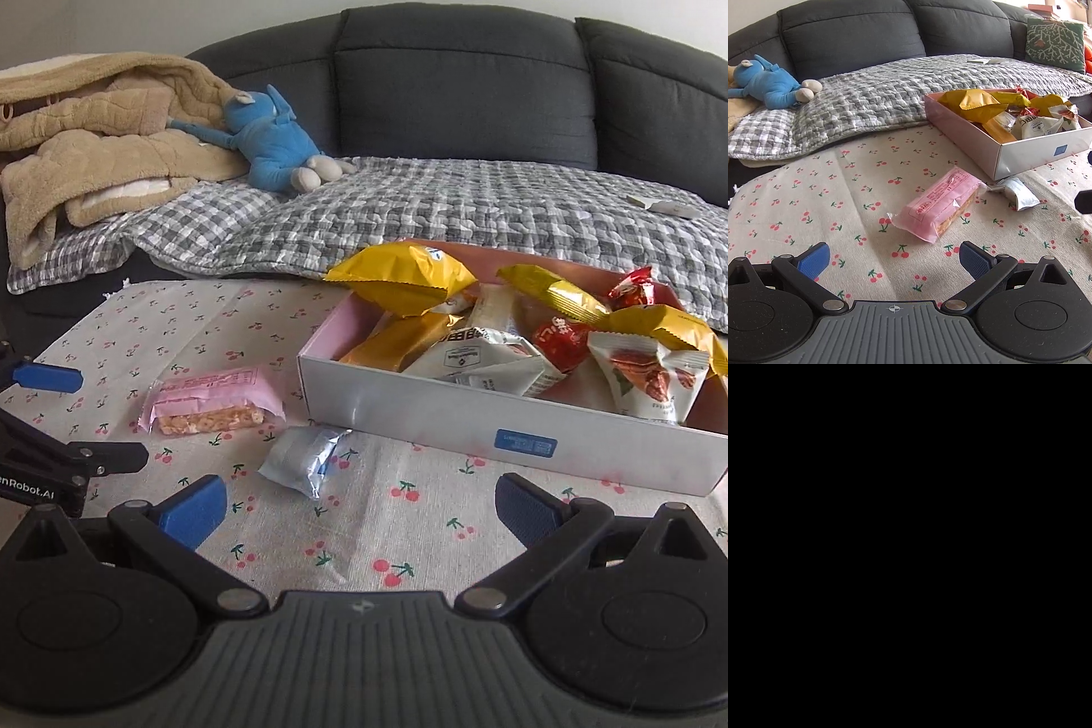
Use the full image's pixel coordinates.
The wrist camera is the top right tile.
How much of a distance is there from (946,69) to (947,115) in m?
0.26

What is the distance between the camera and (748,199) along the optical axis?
0.24 m

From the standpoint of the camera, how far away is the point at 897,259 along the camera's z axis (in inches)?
6.49

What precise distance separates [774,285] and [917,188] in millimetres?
180

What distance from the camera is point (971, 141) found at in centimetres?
24.5

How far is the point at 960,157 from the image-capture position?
277 millimetres

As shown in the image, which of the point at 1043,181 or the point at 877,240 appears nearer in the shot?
the point at 877,240

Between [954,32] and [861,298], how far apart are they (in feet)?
3.44

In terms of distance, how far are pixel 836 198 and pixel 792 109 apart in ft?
1.38

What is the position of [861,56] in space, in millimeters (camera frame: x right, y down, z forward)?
(-177, -490, 689)

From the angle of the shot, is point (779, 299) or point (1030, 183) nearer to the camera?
point (779, 299)

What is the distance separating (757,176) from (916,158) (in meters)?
0.28

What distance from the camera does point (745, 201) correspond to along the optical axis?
0.24 meters

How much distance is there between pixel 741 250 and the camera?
173mm

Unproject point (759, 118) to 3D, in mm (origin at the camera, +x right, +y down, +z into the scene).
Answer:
(-330, -148, 362)

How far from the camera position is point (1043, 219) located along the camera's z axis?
0.585 feet

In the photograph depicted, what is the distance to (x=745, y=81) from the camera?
0.45 metres

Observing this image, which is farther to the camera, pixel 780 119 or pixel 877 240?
pixel 780 119

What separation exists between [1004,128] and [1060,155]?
0.09 m

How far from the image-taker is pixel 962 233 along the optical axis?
181 millimetres

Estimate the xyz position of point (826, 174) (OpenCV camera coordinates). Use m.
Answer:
(-0.114, -0.011, 0.272)

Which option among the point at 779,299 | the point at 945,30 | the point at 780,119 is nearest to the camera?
the point at 779,299

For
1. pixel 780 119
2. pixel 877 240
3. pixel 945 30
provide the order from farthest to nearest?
1. pixel 945 30
2. pixel 780 119
3. pixel 877 240
